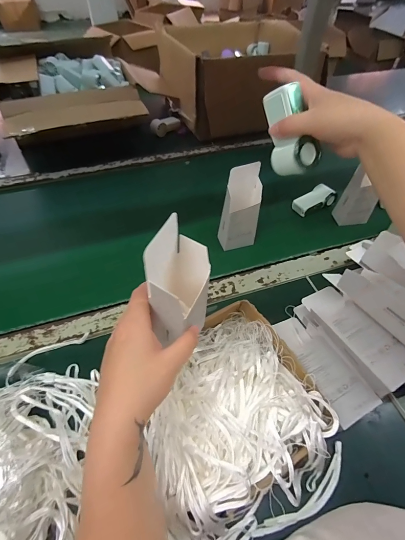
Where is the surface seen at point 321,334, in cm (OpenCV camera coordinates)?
(16.5, 9.0, 41.2)

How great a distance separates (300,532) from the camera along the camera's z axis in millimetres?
260

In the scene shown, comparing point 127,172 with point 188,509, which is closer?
point 188,509

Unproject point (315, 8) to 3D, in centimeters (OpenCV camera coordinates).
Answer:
(24.3, -56.3, 64.2)

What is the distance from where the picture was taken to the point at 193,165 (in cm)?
77.3

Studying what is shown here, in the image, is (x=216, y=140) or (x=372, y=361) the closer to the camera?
(x=372, y=361)

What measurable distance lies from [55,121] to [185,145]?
0.380 m

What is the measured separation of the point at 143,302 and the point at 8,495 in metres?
0.222

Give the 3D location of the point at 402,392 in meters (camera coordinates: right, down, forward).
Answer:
(0.270, 0.166, 0.402)

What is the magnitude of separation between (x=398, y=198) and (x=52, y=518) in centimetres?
46.3

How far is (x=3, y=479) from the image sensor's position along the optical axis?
280 mm

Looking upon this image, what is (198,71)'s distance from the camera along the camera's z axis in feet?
2.313

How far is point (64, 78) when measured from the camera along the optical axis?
2.600 ft

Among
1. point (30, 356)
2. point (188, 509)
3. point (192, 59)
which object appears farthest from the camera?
point (192, 59)

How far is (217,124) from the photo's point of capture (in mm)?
795

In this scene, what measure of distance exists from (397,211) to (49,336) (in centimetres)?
47.6

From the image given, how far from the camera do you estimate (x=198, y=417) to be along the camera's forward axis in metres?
0.337

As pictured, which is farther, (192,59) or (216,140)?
(216,140)

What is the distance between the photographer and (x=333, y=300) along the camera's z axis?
1.404ft

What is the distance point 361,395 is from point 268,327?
133 mm

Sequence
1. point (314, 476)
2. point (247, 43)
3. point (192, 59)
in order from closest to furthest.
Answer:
point (314, 476) < point (192, 59) < point (247, 43)

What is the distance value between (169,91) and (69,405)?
2.924 feet

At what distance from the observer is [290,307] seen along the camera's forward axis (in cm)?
48.3
